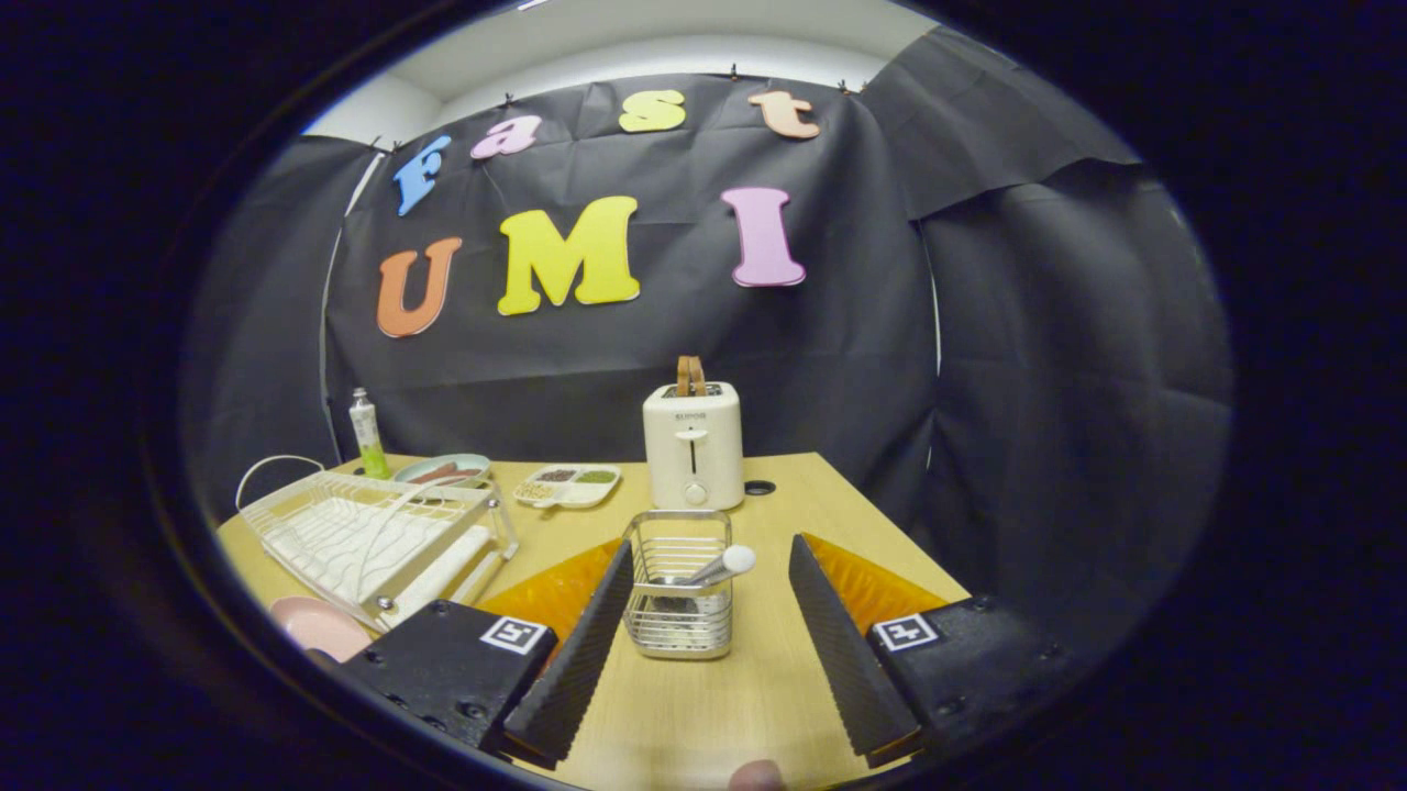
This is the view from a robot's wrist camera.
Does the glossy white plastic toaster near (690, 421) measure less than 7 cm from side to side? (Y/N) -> N.
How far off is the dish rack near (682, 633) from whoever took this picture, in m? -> 0.184
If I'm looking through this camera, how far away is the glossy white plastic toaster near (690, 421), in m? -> 0.415
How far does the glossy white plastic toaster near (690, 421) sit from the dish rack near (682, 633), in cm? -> 27.5
